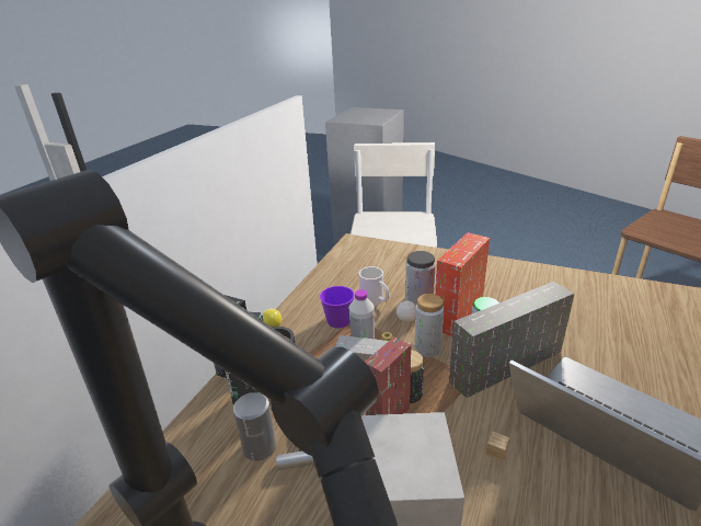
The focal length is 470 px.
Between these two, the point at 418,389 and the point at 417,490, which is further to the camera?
the point at 418,389

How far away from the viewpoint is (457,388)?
1.05 meters

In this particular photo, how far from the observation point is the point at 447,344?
3.897 ft

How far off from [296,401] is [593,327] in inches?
40.30

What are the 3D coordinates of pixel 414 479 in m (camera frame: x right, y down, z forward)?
(0.103, 0.347, 0.760)

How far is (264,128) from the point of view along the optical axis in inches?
55.06

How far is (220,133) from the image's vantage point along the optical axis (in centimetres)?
122.1

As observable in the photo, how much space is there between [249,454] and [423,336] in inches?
18.19

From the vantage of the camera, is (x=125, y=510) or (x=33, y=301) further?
(x=33, y=301)

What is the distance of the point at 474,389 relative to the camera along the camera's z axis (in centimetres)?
103.2

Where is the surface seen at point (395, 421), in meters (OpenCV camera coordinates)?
(0.083, 0.288, 0.863)

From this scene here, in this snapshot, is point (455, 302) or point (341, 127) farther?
point (341, 127)

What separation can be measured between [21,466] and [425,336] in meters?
0.84

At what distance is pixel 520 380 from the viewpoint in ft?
2.87

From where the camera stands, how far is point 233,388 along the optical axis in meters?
0.99

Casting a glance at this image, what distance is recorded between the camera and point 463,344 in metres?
0.98

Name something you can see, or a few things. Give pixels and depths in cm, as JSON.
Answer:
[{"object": "bottle", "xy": [362, 316], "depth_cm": 115.2}, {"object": "jar", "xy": [428, 324], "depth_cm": 109.3}, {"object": "mug", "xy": [374, 284], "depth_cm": 130.6}]

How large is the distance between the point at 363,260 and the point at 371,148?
1.09 metres
